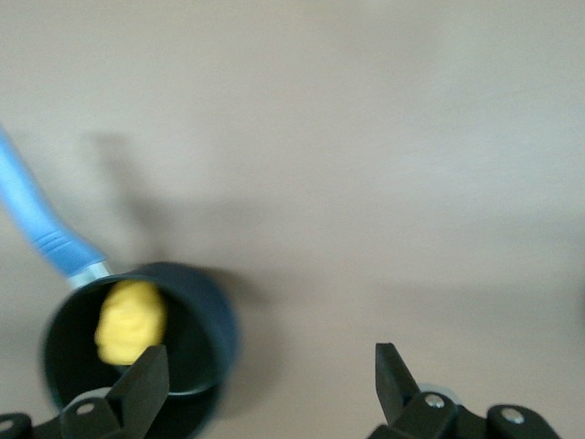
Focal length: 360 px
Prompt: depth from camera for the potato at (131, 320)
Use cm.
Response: Relative to the camera, the potato at (131, 320) sits at a depth of 31.8 centimeters.

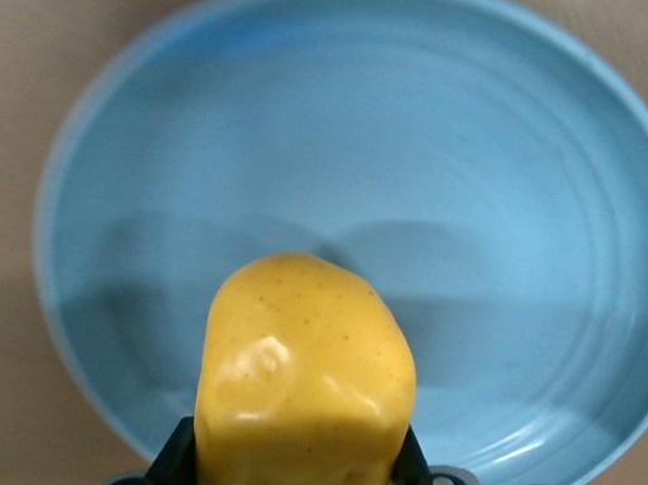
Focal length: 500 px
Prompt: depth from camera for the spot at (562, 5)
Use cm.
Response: Relative to the camera, the spot at (562, 5) sits at a depth of 13.1 centimeters.

